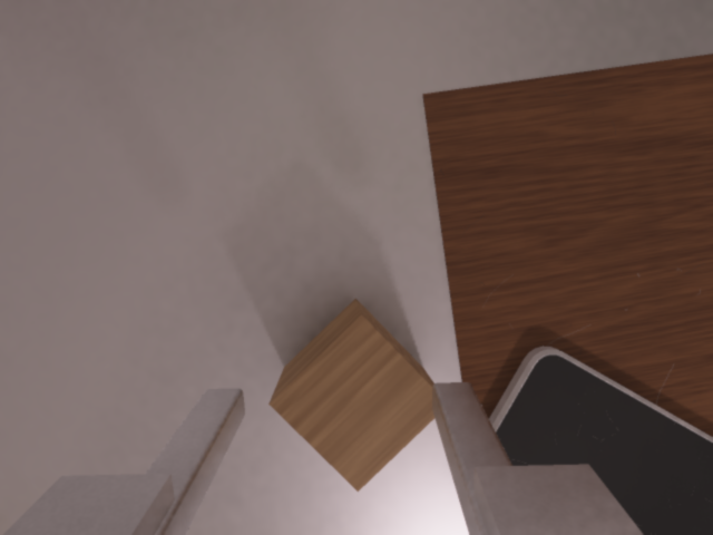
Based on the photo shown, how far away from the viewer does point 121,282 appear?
0.589 feet

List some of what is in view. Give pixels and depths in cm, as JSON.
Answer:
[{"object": "phone", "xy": [611, 439], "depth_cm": 18.4}, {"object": "cube", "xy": [354, 395], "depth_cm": 14.4}]

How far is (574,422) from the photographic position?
0.183m

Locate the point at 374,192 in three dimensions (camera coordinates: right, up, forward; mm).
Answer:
(8, 32, 182)

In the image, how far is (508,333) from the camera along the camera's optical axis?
0.616ft

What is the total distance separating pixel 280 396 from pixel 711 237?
0.194 metres

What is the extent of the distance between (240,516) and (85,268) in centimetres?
12.4

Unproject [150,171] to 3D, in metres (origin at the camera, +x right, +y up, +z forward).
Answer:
(-0.084, 0.039, 0.177)

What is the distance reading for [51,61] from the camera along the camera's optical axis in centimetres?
17.3

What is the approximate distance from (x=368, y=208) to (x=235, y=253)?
58 mm

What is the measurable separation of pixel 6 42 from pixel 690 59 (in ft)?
0.921

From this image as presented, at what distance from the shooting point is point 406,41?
0.588ft

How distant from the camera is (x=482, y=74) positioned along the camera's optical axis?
182mm

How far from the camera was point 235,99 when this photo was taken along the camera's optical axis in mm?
177

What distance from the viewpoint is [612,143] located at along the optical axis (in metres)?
0.185
